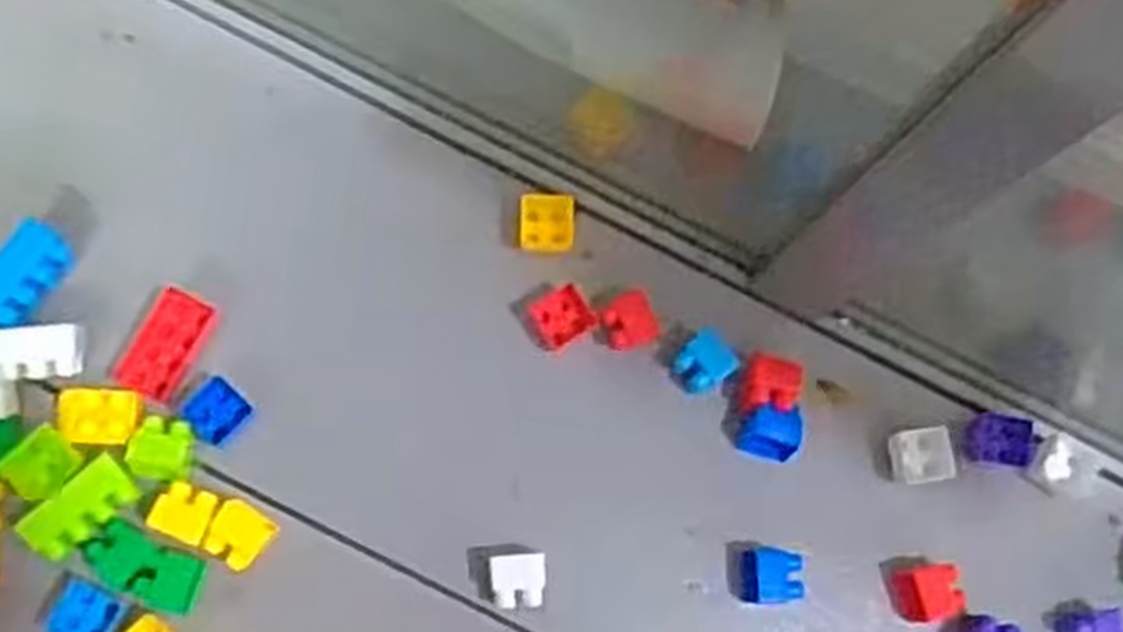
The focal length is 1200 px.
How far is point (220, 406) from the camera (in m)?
0.439
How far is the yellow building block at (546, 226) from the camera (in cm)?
47.8
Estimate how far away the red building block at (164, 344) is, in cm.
44.8
